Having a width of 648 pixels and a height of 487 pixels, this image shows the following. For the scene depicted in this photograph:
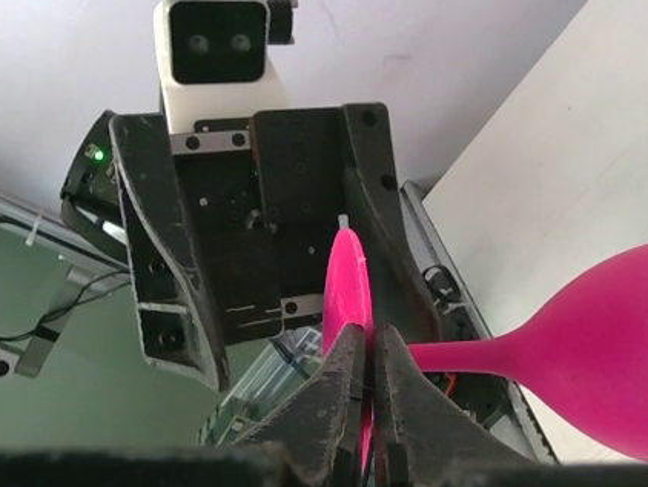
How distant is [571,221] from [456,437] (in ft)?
1.584

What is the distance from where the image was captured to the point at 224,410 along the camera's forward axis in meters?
0.948

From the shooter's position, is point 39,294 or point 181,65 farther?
point 39,294

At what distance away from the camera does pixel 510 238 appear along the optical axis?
1.893 ft

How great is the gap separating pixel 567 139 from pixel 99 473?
0.605 m

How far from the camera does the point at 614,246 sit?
461 mm

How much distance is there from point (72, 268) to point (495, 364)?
0.724 metres

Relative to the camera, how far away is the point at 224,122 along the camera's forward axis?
11.02 inches

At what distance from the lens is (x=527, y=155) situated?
0.615 metres

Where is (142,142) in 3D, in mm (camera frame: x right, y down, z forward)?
(-71, -39, 243)

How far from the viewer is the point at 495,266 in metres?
0.577

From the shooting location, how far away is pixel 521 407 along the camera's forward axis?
1.532ft

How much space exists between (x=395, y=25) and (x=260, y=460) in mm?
729

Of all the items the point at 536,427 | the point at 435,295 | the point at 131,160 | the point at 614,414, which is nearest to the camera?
the point at 614,414

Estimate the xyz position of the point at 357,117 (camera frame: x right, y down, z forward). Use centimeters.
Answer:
(1.5, -5.6, 26.9)

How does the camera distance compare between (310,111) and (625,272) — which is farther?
(310,111)

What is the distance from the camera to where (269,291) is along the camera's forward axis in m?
0.270

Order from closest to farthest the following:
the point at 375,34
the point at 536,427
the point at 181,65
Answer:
the point at 181,65 → the point at 536,427 → the point at 375,34

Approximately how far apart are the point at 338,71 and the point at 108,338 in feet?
1.922

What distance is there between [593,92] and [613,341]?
0.479 metres

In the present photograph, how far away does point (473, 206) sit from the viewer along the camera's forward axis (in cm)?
65.6

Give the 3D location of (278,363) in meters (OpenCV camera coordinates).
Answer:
(-0.067, 0.179, 0.897)
